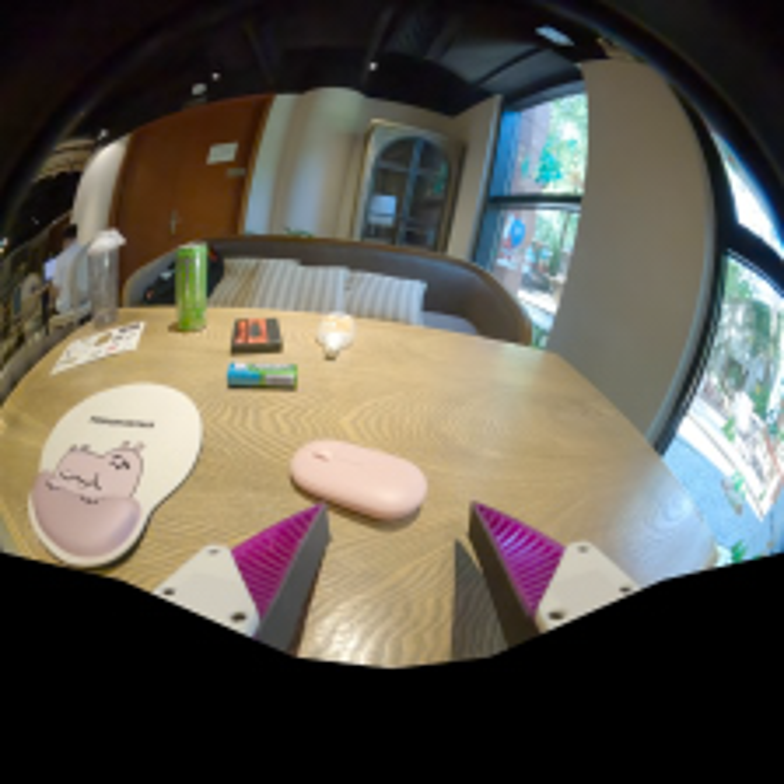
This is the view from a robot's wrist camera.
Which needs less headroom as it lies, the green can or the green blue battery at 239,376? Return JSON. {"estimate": "green blue battery"}
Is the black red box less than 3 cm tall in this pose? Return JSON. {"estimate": true}
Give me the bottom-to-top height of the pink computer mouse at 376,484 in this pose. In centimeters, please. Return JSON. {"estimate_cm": 2.0}
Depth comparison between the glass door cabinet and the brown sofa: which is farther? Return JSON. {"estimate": "glass door cabinet"}
